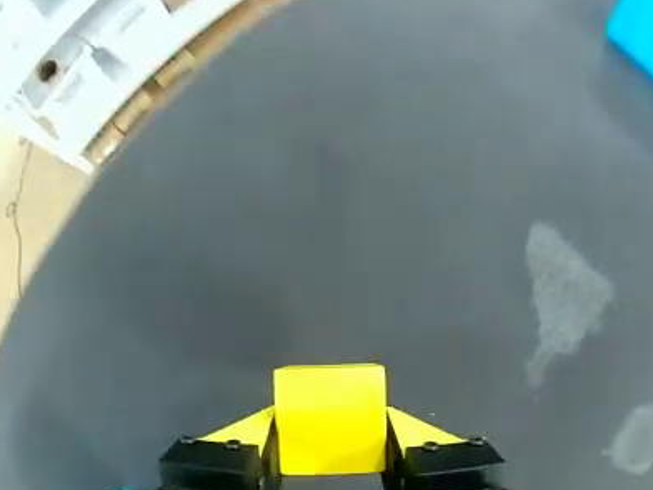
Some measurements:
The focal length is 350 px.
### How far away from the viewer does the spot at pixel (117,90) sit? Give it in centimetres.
The depth is 104cm.

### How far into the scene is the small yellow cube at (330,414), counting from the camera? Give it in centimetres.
The camera is 10cm from the small yellow cube at (330,414).

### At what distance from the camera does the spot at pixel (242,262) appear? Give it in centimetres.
17cm from the camera.

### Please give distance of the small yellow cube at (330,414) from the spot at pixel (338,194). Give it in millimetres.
Straight line: 102mm.

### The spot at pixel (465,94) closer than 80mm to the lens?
No.

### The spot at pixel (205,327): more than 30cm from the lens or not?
No.

